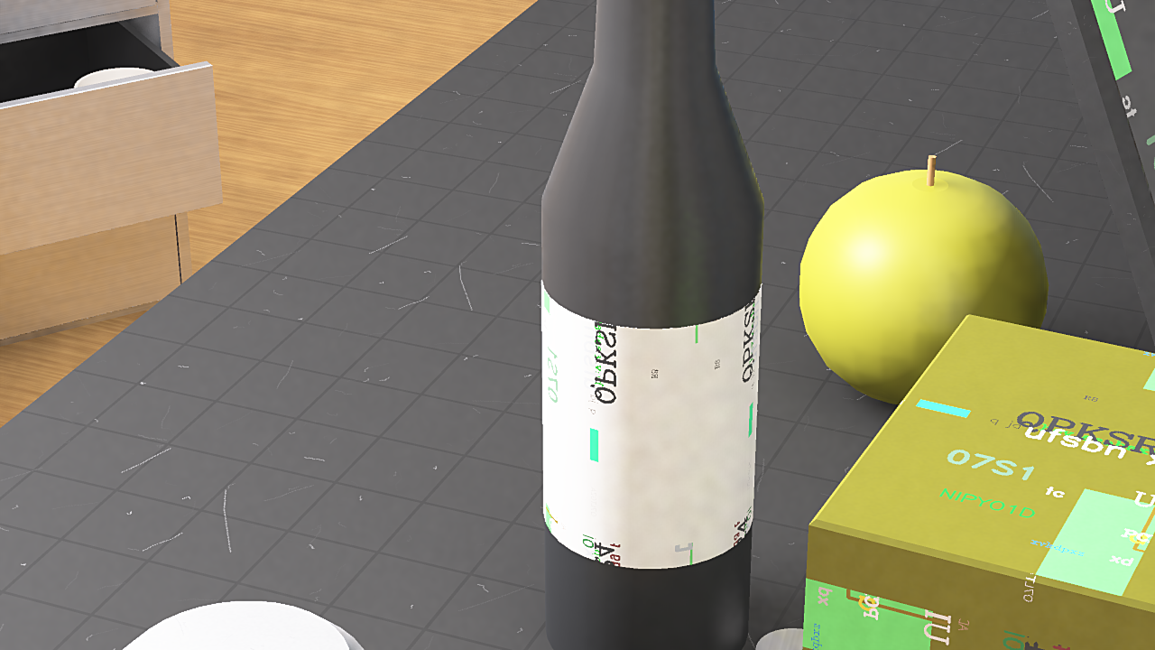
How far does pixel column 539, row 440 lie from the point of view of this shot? 80.7 centimeters
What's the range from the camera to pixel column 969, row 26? 115.1 centimeters
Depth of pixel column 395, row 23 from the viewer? 314.9 centimeters
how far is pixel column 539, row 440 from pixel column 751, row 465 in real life 14.7 centimeters
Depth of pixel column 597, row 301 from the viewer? 63.2 centimeters
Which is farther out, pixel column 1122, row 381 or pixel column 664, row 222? pixel column 664, row 222
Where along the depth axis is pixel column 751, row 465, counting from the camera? 67.3 centimeters
